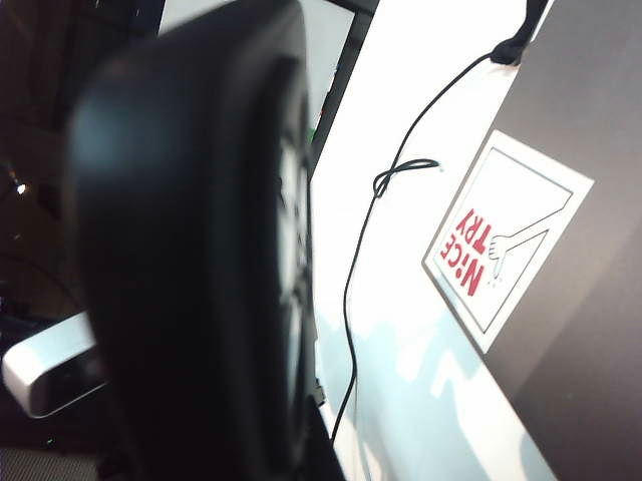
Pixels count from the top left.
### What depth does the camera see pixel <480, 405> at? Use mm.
Approx. 240 millimetres

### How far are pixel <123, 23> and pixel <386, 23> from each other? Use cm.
Approx. 406.6 centimetres

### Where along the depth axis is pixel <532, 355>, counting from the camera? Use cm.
Approx. 19.1 centimetres

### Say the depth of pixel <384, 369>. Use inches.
Approx. 14.1 inches

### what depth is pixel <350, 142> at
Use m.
Approx. 0.659 metres

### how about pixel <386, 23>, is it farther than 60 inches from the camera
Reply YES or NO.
NO

